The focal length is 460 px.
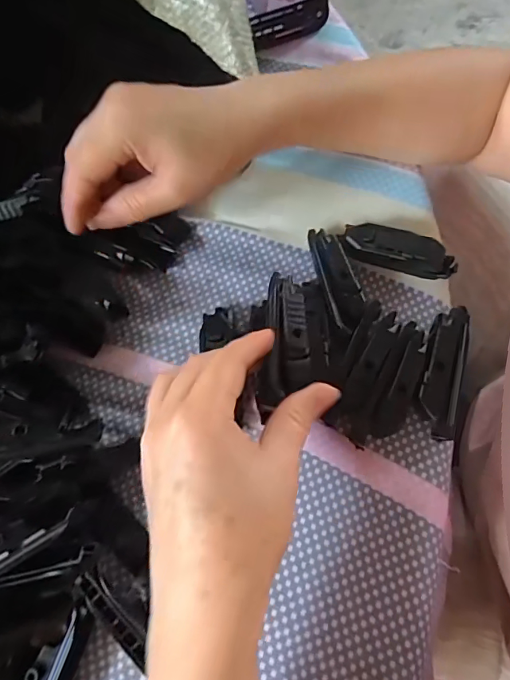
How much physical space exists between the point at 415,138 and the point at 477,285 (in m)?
0.176

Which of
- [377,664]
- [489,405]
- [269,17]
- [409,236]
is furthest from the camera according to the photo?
[489,405]

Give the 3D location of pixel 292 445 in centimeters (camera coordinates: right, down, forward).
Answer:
(1.8, 4.5, 20.7)

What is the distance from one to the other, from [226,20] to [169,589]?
1.031ft

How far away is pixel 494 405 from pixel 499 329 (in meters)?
0.072

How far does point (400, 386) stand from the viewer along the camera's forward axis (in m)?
0.258

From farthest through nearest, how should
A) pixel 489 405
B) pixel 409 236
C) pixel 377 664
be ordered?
pixel 489 405
pixel 409 236
pixel 377 664

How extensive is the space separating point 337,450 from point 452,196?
0.254 m

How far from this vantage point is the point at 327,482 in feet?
0.900

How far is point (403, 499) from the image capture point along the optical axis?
10.40 inches

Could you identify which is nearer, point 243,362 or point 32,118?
point 243,362

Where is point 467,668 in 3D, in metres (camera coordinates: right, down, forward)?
(0.168, 0.255, 0.368)

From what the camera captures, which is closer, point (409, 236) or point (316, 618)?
point (316, 618)

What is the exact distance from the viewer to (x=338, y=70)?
268mm

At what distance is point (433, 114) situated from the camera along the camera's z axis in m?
0.281

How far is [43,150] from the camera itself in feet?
1.259

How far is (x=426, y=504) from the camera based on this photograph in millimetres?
261

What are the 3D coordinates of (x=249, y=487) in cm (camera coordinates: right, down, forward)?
(-0.1, 5.6, 18.5)

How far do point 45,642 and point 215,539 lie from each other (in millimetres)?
156

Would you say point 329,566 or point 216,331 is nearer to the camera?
point 329,566

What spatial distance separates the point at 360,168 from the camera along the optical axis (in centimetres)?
32.5

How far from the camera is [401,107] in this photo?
27.6cm

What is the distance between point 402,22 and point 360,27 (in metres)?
0.139
